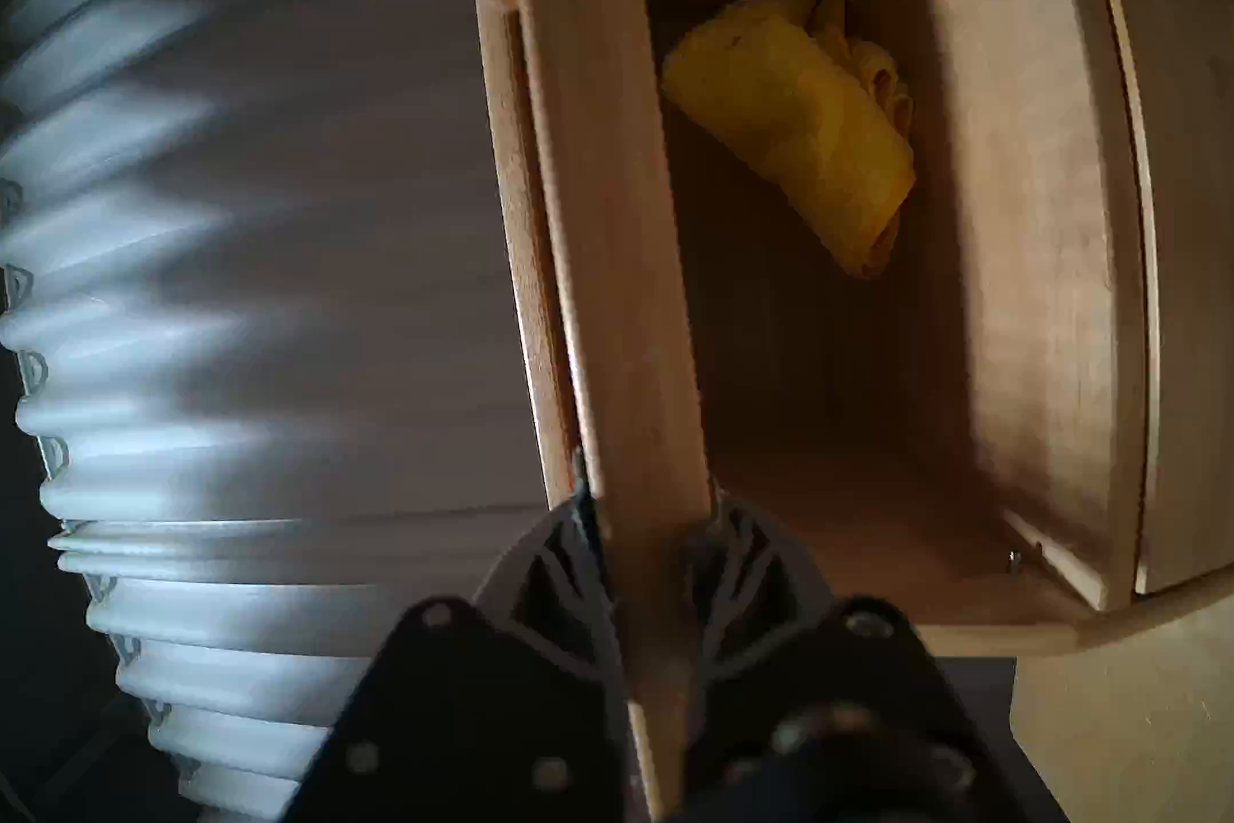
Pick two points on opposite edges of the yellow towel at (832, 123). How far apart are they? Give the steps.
True size: about 14.1 cm
Edges: (720, 13), (906, 196)
Apparent size = sqrt((906 - 720)^2 + (196 - 13)^2) = 261 px
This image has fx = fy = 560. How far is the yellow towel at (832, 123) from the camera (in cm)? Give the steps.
Distance = focal length * true size / apparent size = 560 * 14.1 / 261 = 30.3 cm
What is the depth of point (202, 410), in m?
1.154
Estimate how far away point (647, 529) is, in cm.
11.3
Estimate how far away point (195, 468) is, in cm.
118.2
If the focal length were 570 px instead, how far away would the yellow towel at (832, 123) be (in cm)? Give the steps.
Distance = focal length * true size / apparent size = 570 * 14.1 / 261 = 30.8 cm
